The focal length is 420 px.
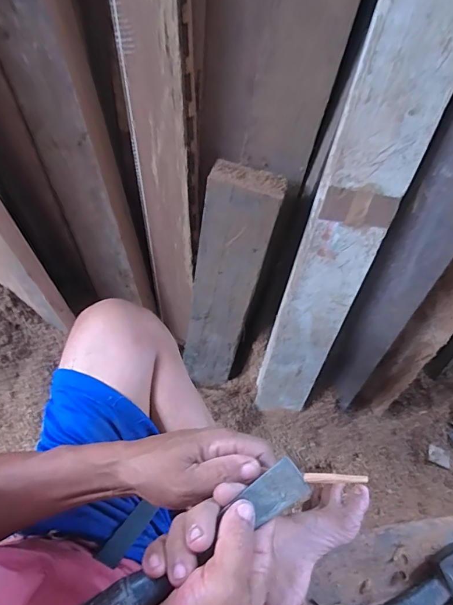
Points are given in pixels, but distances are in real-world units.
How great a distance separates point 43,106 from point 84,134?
7.1cm

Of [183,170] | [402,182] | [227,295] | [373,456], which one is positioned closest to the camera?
[402,182]

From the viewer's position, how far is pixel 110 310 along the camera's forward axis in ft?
1.823

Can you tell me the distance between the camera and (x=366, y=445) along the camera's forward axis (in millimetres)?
1065

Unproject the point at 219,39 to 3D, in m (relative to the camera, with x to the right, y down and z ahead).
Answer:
(-0.008, -0.376, 0.672)

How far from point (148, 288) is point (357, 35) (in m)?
0.670

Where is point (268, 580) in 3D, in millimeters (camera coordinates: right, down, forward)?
(29, 193, 262)

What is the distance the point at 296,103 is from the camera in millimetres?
697

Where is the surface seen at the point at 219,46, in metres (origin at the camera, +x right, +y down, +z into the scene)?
(-0.009, -0.369, 0.676)

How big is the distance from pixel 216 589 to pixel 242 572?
0.022 meters

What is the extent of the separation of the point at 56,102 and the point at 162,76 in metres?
0.181

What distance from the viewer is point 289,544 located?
50.0cm

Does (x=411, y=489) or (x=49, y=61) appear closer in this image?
(x=49, y=61)

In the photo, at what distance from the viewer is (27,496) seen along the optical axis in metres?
0.356

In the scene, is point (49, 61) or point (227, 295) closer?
point (49, 61)

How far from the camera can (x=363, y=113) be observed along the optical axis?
2.021ft

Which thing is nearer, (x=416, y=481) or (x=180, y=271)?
(x=180, y=271)

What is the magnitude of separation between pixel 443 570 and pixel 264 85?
75.3 cm

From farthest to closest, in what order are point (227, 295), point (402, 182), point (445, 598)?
point (227, 295)
point (402, 182)
point (445, 598)

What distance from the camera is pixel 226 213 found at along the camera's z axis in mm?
738

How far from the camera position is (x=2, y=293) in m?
0.909

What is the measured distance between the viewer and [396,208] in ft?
2.280

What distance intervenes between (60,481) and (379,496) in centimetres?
91.9
